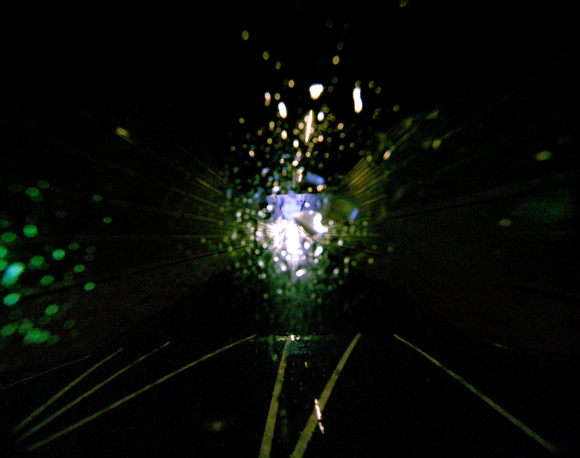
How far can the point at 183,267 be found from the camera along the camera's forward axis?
4.77 meters

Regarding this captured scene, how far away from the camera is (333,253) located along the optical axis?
11613mm

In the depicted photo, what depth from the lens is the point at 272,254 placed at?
12566 mm

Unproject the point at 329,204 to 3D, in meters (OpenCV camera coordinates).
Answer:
(2.43, -1.69, 12.96)

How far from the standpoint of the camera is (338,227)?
1011cm

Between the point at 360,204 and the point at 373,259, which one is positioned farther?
the point at 360,204

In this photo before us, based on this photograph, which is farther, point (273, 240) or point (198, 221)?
point (273, 240)

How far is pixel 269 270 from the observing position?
8.06 m

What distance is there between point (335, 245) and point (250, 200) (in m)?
5.67

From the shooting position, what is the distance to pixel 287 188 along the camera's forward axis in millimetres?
17653

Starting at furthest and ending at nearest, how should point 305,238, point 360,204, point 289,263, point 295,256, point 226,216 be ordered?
point 305,238, point 295,256, point 289,263, point 226,216, point 360,204

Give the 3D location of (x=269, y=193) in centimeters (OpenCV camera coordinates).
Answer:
(-195, -341, 1821)

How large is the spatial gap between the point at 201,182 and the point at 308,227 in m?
24.4

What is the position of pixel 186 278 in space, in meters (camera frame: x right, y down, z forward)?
(-2.46, 1.11, 4.78)

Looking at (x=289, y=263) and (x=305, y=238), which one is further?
(x=305, y=238)

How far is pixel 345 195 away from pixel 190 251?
6.42m

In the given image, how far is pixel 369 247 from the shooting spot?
6099 mm

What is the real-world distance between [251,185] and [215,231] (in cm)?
663

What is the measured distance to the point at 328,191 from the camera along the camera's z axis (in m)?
13.2

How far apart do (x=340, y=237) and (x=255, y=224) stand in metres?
7.12

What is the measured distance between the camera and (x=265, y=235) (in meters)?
18.8

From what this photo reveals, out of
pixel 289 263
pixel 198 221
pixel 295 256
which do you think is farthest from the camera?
pixel 295 256

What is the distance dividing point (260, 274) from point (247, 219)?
4.75 metres
